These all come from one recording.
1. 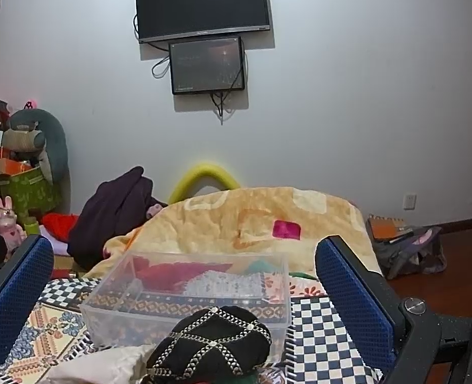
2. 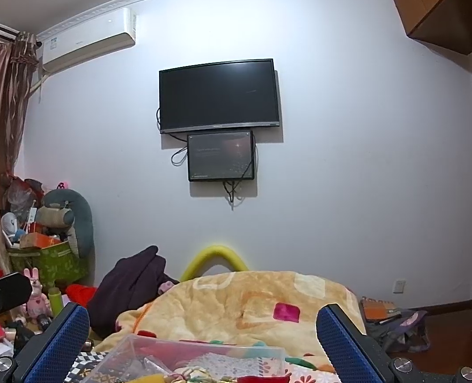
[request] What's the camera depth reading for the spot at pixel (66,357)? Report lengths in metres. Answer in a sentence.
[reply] The z-distance from the camera to the spot at pixel (66,357) is 0.07 m.
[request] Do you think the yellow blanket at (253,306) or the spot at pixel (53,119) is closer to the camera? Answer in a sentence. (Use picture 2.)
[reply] Out of the yellow blanket at (253,306) and the spot at pixel (53,119), closest to the camera is the yellow blanket at (253,306).
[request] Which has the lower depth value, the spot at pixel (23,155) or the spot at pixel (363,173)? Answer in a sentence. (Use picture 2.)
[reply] From the camera's viewpoint, the closer of the spot at pixel (23,155) and the spot at pixel (363,173) is the spot at pixel (363,173).
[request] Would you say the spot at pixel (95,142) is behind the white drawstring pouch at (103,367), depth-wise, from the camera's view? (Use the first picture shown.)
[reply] yes
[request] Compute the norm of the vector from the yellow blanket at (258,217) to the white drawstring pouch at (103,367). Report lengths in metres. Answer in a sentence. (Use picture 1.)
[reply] The segment joining the yellow blanket at (258,217) and the white drawstring pouch at (103,367) has a length of 0.73 m.
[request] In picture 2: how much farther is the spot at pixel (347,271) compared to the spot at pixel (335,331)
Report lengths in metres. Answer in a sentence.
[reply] With the spot at pixel (335,331) set to zero depth, the spot at pixel (347,271) sits at 1.52 m.
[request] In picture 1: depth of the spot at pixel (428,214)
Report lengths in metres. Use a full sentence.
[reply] The distance between the camera and the spot at pixel (428,214) comes out to 1.81 m.
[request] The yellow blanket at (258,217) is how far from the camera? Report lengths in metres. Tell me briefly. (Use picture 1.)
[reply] The depth of the yellow blanket at (258,217) is 0.98 m.
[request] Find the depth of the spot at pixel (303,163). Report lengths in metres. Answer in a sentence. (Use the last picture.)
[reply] From the look of it, the spot at pixel (303,163) is 1.62 m from the camera.
